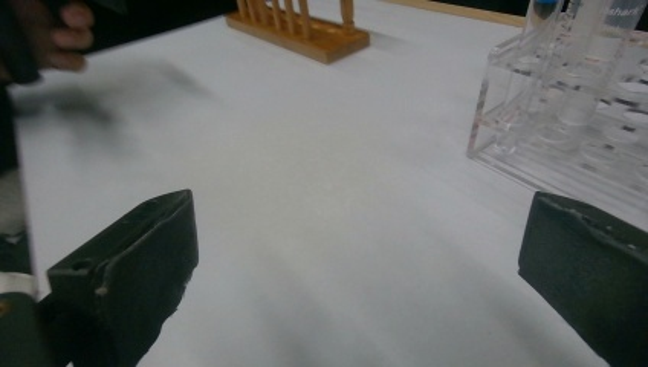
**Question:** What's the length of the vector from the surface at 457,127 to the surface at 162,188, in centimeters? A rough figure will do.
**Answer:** Roughly 22 centimeters in a straight line.

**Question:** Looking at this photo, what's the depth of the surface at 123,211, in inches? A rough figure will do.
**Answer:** Close to 9 inches.

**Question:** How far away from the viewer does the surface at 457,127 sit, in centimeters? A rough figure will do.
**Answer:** Estimated at 26 centimeters.

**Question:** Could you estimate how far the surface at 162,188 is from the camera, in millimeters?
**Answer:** Approximately 239 millimeters.

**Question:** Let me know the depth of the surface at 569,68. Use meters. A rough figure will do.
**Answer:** I'd estimate 0.17 meters.

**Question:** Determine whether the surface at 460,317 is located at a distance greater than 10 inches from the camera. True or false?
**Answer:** False.

